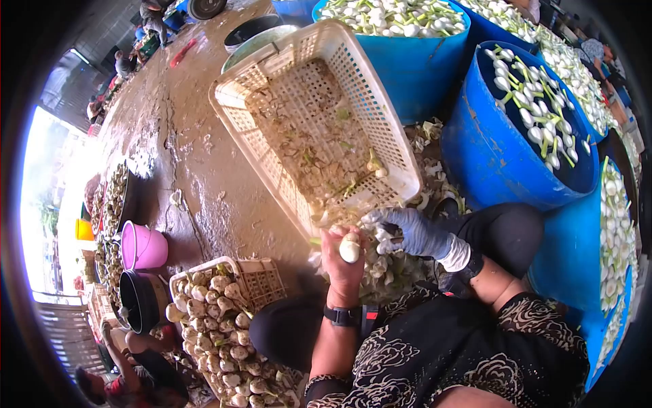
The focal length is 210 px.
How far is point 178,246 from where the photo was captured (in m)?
0.796

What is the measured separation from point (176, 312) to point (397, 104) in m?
1.070

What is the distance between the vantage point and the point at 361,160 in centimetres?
74.4

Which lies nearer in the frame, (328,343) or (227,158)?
(328,343)

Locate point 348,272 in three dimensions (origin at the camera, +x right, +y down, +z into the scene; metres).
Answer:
(0.014, 0.112, 0.347)

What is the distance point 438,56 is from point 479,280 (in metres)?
0.592

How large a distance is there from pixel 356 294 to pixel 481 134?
0.494 metres

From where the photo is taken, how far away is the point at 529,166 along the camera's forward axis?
1.060 ft

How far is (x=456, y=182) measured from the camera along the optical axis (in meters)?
0.685

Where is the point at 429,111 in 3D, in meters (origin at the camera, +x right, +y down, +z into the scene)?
(0.371, -0.396, 0.744)

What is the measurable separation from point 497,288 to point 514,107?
434 millimetres

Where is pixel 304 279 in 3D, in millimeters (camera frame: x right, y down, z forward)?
(-134, 275, 747)

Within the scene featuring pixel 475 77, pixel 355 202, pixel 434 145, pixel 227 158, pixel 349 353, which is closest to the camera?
pixel 349 353

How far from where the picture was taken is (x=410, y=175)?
55.8cm

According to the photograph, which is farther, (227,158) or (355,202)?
(227,158)

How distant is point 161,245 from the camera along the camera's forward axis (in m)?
0.736

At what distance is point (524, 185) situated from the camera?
1.219 feet

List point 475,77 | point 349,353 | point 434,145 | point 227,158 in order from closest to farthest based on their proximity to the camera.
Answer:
point 349,353 → point 475,77 → point 434,145 → point 227,158

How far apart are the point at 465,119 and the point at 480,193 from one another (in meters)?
0.242

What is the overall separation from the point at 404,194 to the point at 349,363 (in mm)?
446

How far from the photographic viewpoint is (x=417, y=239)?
0.979 feet

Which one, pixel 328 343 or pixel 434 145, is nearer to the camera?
pixel 328 343

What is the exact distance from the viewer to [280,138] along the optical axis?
2.121ft
